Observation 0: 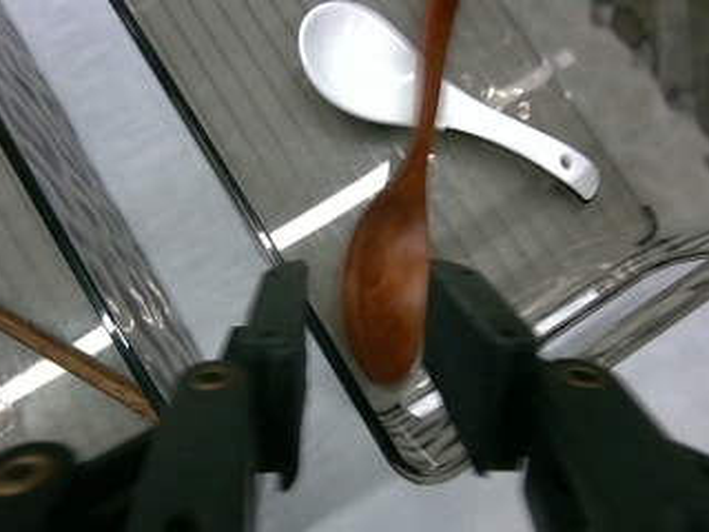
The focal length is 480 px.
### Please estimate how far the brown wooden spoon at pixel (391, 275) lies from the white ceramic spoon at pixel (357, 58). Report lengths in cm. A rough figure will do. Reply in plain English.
Measured in 3D, the distance from the brown wooden spoon at pixel (391, 275) to the white ceramic spoon at pixel (357, 58) is 9 cm.

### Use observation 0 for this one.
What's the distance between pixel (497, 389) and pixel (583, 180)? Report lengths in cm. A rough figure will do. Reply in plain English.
The Euclidean distance from pixel (497, 389) to pixel (583, 180) measures 15 cm.

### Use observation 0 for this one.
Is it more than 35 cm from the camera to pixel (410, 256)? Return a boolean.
false

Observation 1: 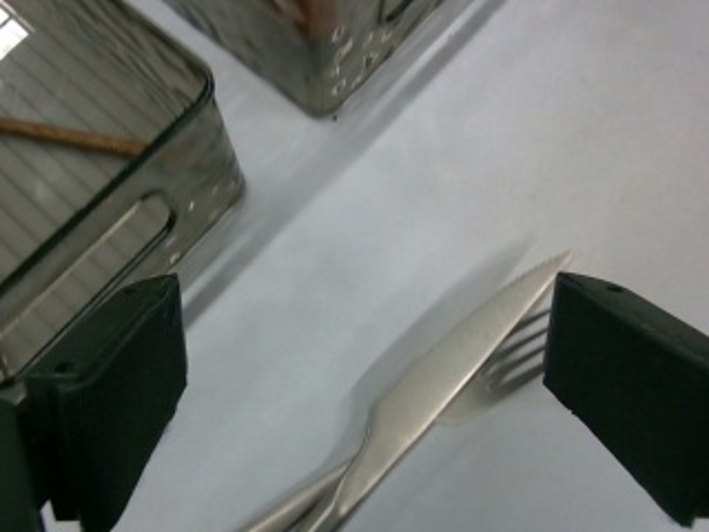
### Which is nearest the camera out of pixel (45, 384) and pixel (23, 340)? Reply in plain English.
Weighing pixel (45, 384) against pixel (23, 340) for camera distance, the nearer is pixel (45, 384).

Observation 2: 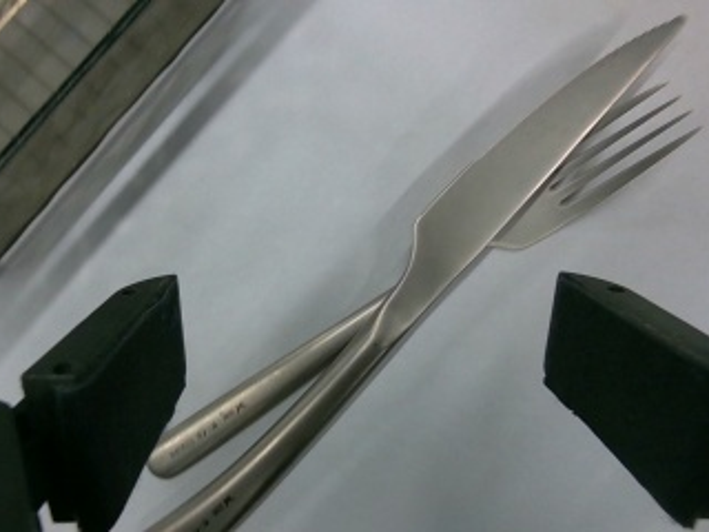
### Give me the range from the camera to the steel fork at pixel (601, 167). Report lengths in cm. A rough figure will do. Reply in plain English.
The steel fork at pixel (601, 167) appears at a camera distance of 16 cm.

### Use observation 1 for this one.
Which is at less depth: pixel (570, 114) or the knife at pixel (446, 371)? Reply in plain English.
Of pixel (570, 114) and the knife at pixel (446, 371), the camera is closer to the knife at pixel (446, 371).

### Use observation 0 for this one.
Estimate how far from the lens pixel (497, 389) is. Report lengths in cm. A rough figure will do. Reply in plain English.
Pixel (497, 389) is at a depth of 8 cm.

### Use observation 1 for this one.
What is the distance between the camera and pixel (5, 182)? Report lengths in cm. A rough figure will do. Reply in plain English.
From the lens, pixel (5, 182) is about 20 cm away.

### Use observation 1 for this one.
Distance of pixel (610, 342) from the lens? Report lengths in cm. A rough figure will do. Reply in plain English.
The camera sees pixel (610, 342) at a depth of 8 cm.

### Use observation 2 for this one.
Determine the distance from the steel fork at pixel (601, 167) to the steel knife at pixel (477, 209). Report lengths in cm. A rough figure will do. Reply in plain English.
The 3D distance between the steel fork at pixel (601, 167) and the steel knife at pixel (477, 209) comes to 5 cm.

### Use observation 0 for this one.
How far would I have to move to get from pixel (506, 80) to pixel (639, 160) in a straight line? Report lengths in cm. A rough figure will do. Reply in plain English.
The actual distance between pixel (506, 80) and pixel (639, 160) is close to 7 cm.

